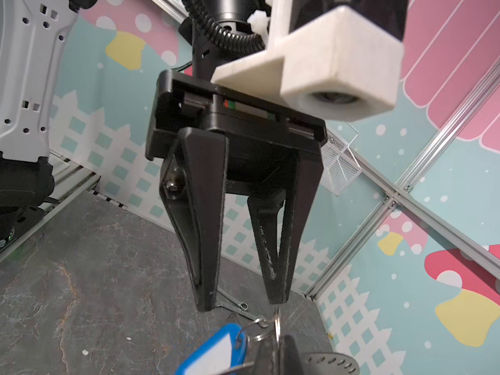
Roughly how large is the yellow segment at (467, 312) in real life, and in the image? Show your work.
True span ≈ 9.6 cm
Opposite edges: (453, 335), (480, 294)
Span in pixels = √((480 − 453)² + (335 − 294)²) = 49 px
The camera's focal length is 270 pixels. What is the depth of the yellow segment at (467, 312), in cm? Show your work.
Depth = focal length × true span ÷ span in pixels = 270 × 9.6 ÷ 49 = 52.9 cm
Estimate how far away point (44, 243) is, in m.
0.451
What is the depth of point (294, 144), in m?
0.159
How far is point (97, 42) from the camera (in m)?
0.580
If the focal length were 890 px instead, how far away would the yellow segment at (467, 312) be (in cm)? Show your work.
Depth = focal length × true span ÷ span in pixels = 890 × 9.6 ÷ 49 = 174.4 cm
